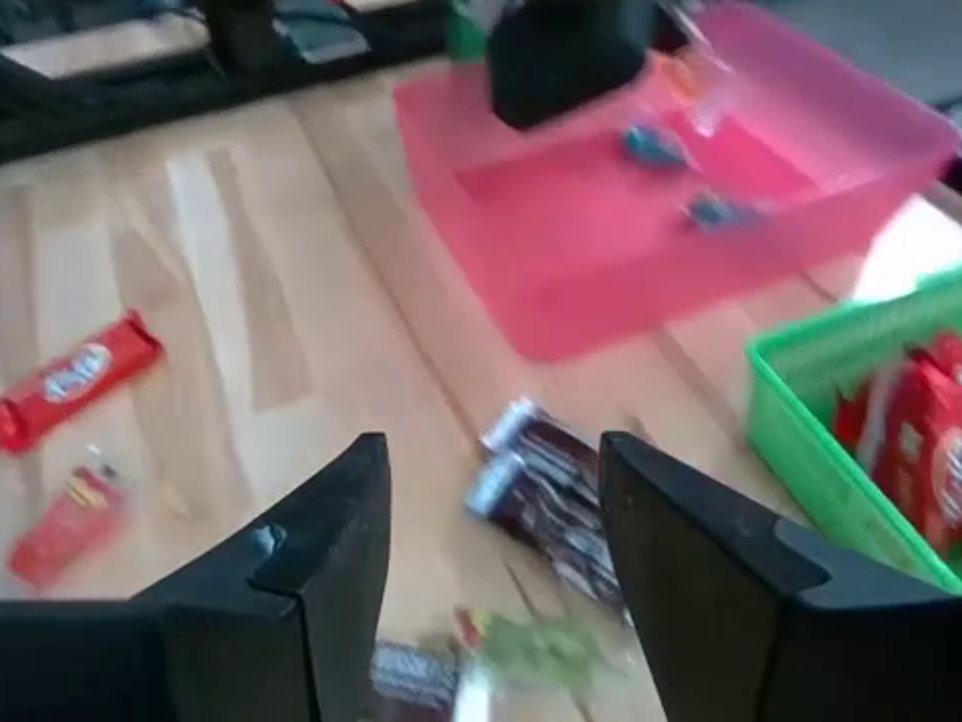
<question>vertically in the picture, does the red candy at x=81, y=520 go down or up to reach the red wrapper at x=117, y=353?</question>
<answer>up</answer>
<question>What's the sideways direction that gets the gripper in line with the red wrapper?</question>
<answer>left</answer>
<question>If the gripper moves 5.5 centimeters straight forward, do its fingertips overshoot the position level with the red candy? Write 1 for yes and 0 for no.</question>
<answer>0</answer>
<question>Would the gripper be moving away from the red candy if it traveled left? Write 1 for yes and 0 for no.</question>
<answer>0</answer>
